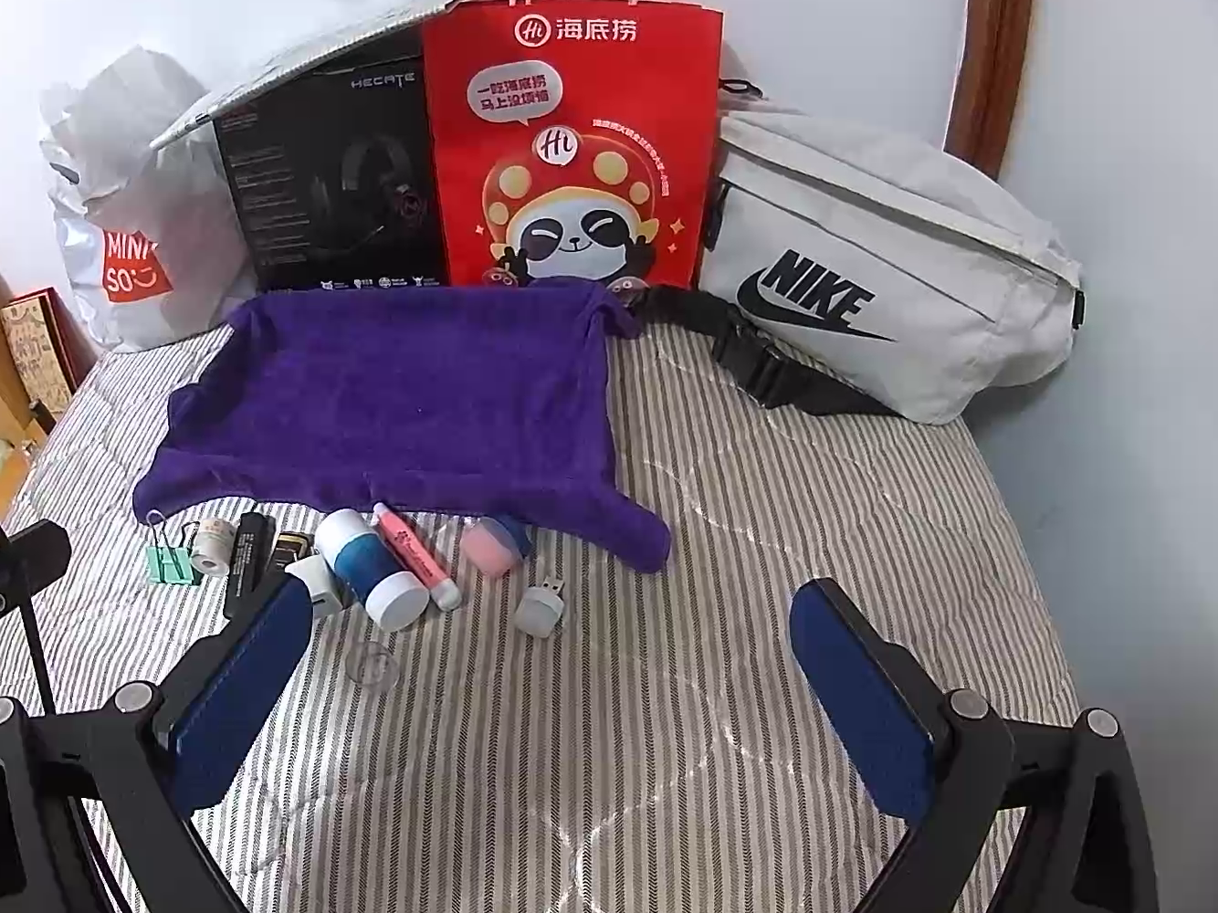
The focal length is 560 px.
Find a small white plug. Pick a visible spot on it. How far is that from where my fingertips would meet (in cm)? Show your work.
Where the fingertips would meet: at (557, 572), depth ≈ 12.9 cm
Small white plug: at (542, 607), depth ≈ 29.5 cm
Forward = object depth - fingertip depth = 29.5 - 12.9 = 16.6 cm
Right of the fingertips ≈ -0.6 cm
Down from the fingertips ≈ 6.7 cm
Straight-line distance = √(forward² + right² + down²) = √(16.6² + (-0.6)² + 6.7²) = 17.9 cm
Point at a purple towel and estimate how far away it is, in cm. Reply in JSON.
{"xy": [403, 392], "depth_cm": 43.7}
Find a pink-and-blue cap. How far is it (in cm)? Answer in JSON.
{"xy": [494, 540], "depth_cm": 32.6}
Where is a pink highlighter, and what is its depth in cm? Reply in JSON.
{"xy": [418, 555], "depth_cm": 32.7}
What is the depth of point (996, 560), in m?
0.310
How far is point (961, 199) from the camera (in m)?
0.302
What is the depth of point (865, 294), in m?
0.376
